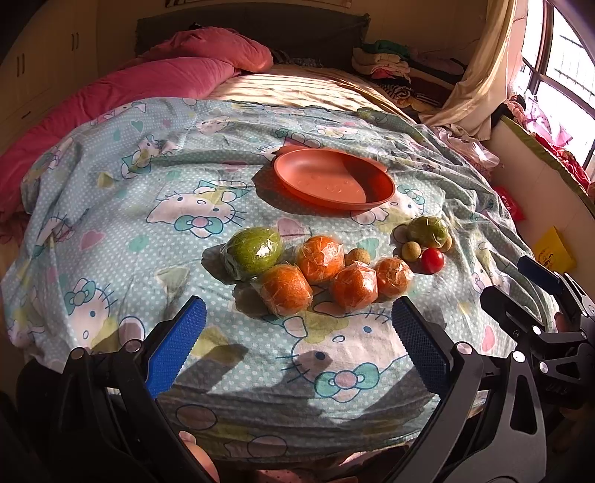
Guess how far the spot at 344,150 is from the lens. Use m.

0.345 meters

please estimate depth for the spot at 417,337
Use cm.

8.4 centimeters

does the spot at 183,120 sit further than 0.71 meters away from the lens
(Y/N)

N

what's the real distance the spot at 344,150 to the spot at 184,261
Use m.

0.286 meters

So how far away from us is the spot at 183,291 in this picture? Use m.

0.170 meters

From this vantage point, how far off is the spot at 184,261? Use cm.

18.9 centimeters

